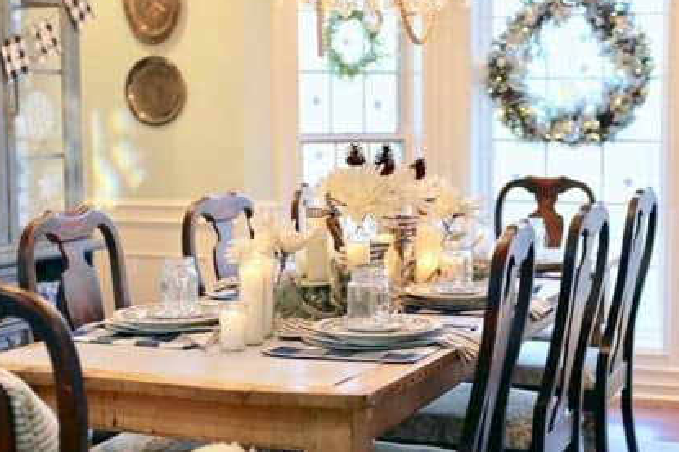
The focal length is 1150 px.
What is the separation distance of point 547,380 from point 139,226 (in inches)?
124

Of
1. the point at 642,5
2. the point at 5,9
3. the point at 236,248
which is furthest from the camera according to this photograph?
the point at 642,5

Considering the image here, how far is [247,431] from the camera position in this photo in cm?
245

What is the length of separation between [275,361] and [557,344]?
0.82 meters

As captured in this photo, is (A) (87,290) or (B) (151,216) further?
(B) (151,216)

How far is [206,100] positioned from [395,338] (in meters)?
3.07

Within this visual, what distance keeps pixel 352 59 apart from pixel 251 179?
0.81 metres

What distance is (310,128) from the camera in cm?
585

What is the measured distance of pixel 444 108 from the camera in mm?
5749

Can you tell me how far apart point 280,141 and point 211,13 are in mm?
690

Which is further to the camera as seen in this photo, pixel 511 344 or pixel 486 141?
pixel 486 141

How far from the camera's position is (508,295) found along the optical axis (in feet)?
8.69

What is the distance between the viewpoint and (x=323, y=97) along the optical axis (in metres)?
5.87

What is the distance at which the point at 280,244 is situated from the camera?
10.4ft

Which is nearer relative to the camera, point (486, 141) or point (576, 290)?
point (576, 290)

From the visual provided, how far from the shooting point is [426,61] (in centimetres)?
576

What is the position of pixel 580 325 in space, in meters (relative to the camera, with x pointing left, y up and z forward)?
(-0.70, -0.29, 3.31)

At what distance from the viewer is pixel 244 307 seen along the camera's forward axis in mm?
2850

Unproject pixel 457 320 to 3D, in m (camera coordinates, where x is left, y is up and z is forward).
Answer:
(-0.32, -0.26, 3.13)

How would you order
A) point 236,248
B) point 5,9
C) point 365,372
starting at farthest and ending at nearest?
point 5,9, point 236,248, point 365,372

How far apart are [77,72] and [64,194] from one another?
1.66ft

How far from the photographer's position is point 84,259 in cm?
337

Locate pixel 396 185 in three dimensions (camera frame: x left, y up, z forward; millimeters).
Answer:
(-163, 114, 3266)
